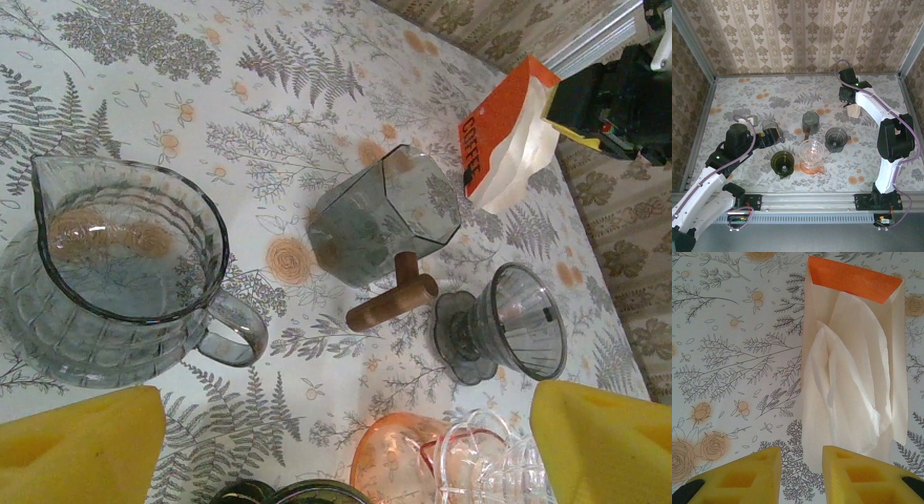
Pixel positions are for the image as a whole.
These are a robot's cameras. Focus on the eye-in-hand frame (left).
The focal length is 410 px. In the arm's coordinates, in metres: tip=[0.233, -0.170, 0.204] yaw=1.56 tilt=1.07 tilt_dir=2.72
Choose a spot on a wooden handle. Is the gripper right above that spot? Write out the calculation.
Wooden handle: pixel (390, 304)
Spot straight below the gripper: (151, 441)
Offset right in the image ≈ 0.129 m
Offset up in the image ≈ 0.089 m
Image right, in the arm's axes = (cos(yaw), sin(yaw)) = (cos(1.56), sin(1.56)) = (0.011, 1.000)
Image up, in the arm's axes = (-sin(yaw), cos(yaw)) = (-1.000, 0.011)
Move = offset right * image right + offset up * image up = 0.129 * (0.011, 1.000) + 0.089 * (-1.000, 0.011) = (-0.088, 0.130) m
New position = tip + move = (0.233, -0.170) + (-0.088, 0.130) = (0.145, -0.040) m
Length of the move = sqrt((-0.088)^2 + 0.130^2) = 0.157 m
Lined up (within 0.02 m)? 0.157 >= 0.02, so no
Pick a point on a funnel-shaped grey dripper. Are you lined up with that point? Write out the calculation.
Funnel-shaped grey dripper: pixel (514, 331)
Spot straight below the gripper: (151, 441)
Offset right in the image ≈ 0.310 m
Offset up in the image ≈ 0.104 m
Image right, in the arm's axes = (cos(yaw), sin(yaw)) = (cos(1.56), sin(1.56)) = (0.011, 1.000)
Image up, in the arm's axes = (-sin(yaw), cos(yaw)) = (-1.000, 0.011)
Move = offset right * image right + offset up * image up = 0.310 * (0.011, 1.000) + 0.104 * (-1.000, 0.011) = (-0.101, 0.311) m
New position = tip + move = (0.233, -0.170) + (-0.101, 0.311) = (0.132, 0.141) m
Length of the move = sqrt((-0.101)^2 + 0.311^2) = 0.327 m
Lined up (within 0.02 m)? 0.327 >= 0.02, so no
